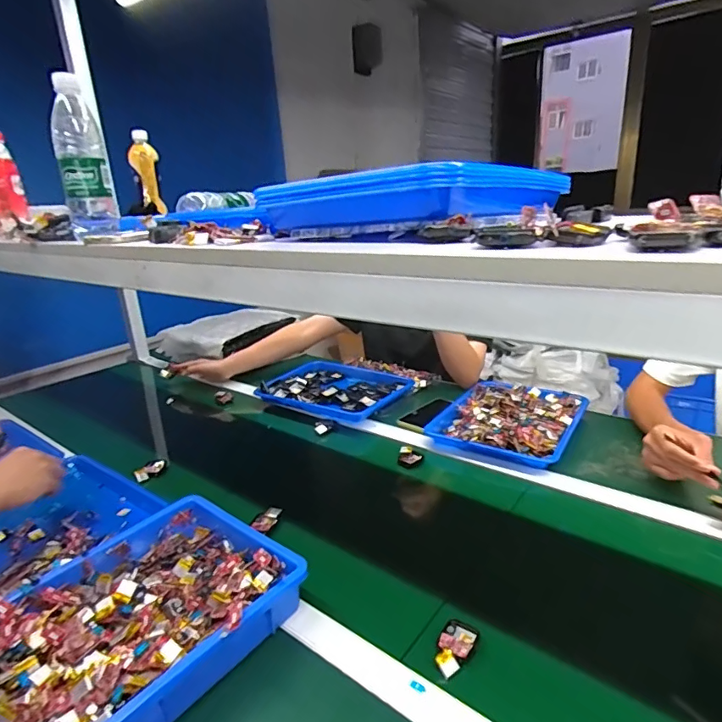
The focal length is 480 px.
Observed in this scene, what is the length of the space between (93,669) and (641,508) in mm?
727

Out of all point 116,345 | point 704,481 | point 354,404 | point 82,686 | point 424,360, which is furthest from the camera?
point 116,345

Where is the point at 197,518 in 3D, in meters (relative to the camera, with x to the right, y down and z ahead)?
(-0.231, 0.222, 0.680)

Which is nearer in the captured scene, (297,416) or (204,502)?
(204,502)

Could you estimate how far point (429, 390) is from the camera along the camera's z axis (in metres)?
1.139

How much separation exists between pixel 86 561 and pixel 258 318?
904 mm

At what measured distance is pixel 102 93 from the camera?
131.1 centimetres

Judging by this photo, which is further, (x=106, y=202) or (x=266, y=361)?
(x=266, y=361)

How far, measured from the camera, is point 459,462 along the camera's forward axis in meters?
0.867

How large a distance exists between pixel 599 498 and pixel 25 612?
76.9cm

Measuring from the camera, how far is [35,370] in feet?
5.681

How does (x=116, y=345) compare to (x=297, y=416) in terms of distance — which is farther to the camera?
(x=116, y=345)

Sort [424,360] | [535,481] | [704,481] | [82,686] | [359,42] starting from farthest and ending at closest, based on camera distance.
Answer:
[359,42] > [424,360] > [535,481] > [704,481] > [82,686]

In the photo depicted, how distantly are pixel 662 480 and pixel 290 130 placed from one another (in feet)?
7.154

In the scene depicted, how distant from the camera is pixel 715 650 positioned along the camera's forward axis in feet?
2.859

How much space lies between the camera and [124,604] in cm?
52.3

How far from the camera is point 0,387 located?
5.492ft

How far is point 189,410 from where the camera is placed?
52.38 inches

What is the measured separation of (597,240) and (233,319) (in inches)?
49.29

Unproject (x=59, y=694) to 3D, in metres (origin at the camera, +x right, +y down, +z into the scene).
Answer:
(-0.278, 0.307, 0.444)

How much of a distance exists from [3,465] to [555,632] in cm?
117.6

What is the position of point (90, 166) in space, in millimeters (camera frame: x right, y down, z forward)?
(-370, -265, 658)

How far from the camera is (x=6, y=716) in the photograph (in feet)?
1.366
